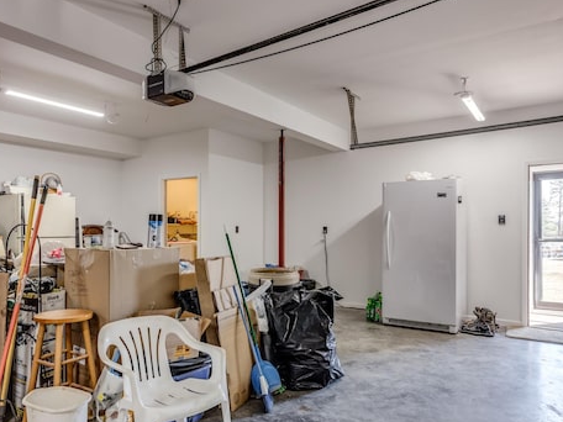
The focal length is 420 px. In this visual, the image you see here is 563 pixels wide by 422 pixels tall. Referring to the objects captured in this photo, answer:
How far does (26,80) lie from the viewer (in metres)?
4.01

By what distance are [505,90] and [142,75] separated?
3851mm

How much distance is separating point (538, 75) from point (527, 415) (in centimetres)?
320

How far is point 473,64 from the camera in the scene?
4.04 m

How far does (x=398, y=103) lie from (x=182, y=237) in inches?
168

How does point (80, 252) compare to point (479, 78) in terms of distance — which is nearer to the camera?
point (80, 252)

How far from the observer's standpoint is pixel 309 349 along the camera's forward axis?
325cm

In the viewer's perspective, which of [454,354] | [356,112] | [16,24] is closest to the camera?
[16,24]

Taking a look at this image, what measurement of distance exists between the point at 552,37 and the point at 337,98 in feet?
6.58

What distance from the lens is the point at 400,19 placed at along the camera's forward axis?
123 inches

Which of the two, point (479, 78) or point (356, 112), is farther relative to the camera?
point (356, 112)

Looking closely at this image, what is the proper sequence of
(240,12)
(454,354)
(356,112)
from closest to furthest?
(240,12)
(454,354)
(356,112)

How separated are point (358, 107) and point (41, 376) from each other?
4.43 meters

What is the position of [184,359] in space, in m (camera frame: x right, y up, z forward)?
(-0.60, -0.92, 2.48)

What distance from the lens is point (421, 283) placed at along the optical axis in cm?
523

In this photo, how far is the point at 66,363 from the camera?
88.9 inches

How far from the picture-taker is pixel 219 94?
3.95 m

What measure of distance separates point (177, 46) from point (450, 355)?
3.82 metres

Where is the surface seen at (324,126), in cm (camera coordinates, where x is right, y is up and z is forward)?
(57, 116, 587)

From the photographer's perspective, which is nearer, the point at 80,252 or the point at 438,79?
the point at 80,252

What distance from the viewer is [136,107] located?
5.05 meters

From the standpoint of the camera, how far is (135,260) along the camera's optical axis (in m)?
2.67

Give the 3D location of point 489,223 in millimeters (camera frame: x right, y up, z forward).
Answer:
(2656, -178, 5654)
